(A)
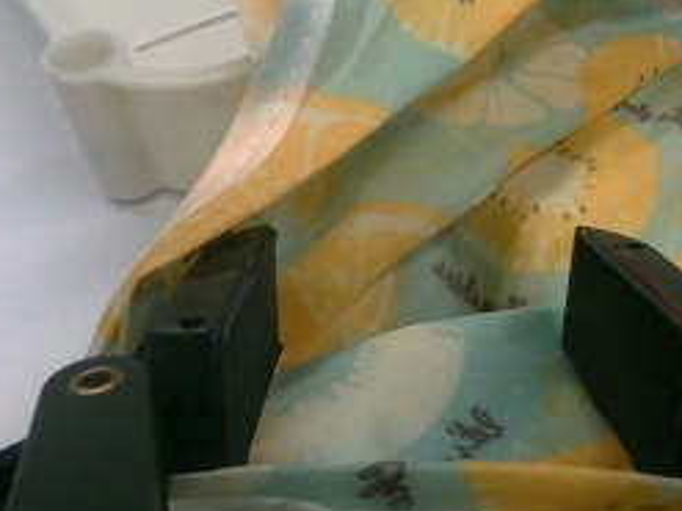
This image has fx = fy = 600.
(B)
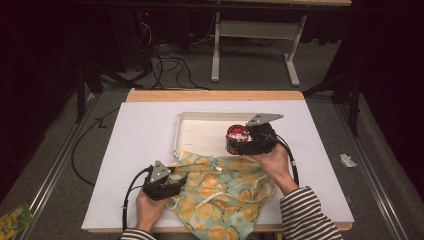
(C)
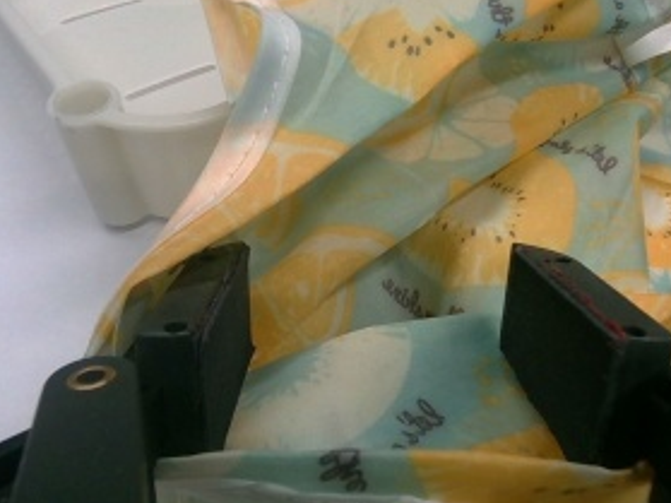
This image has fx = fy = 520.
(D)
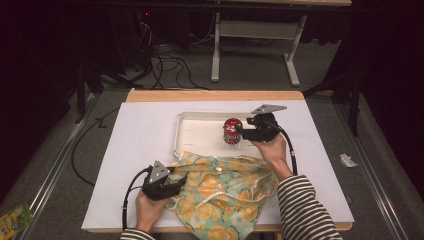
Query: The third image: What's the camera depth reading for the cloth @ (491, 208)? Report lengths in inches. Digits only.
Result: 4.3
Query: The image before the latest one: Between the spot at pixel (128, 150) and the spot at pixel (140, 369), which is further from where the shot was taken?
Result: spot at pixel (128, 150)
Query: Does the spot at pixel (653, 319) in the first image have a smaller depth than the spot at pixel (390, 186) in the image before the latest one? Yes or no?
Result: yes
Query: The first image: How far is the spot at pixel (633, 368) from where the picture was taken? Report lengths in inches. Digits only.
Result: 3.1
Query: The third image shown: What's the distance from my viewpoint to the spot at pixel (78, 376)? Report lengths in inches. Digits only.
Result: 2.5
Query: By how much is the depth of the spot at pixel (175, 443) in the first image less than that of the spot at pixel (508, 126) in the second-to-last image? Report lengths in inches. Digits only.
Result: 2.3
